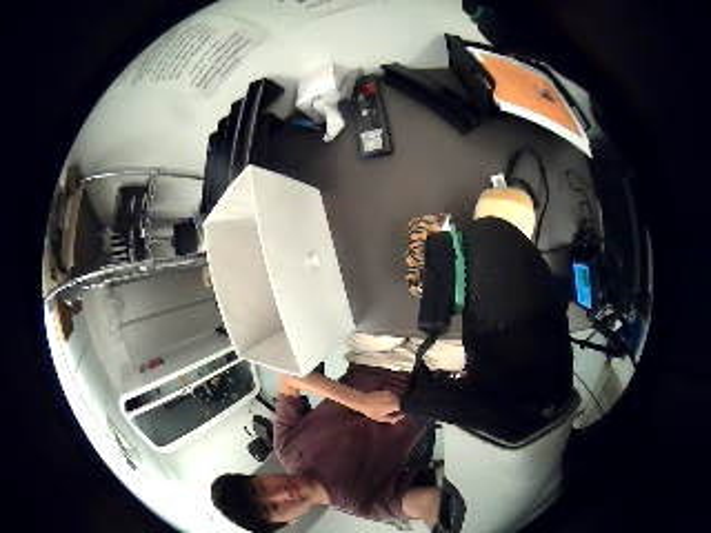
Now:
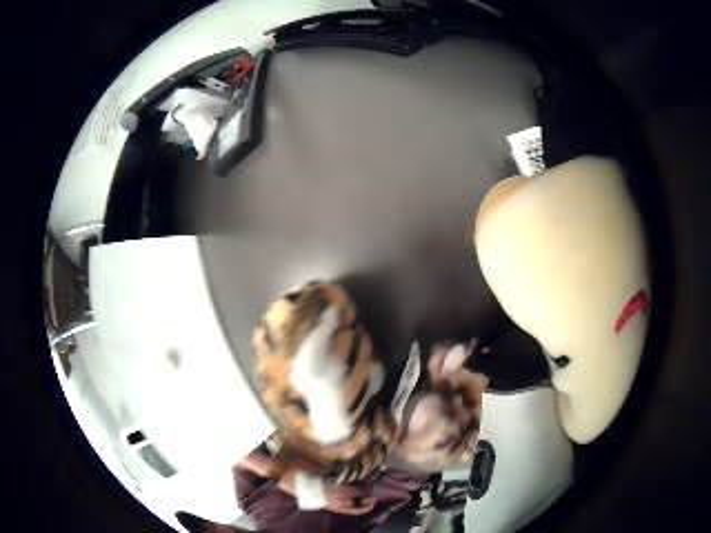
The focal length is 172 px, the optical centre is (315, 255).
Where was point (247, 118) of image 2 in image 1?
[385, 134]
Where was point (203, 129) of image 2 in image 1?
[337, 122]
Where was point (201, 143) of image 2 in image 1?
[334, 131]
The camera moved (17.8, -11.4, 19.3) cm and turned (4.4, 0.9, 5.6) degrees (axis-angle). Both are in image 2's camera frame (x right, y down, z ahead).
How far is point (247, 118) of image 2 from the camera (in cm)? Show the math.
In image 1: (385, 134)
Lens distortion: too large to triangulate
Estimated depth ≈ 12.5 cm
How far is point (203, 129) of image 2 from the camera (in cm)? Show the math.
In image 1: (337, 122)
Lens distortion: too large to triangulate
Estimated depth ≈ 17.6 cm
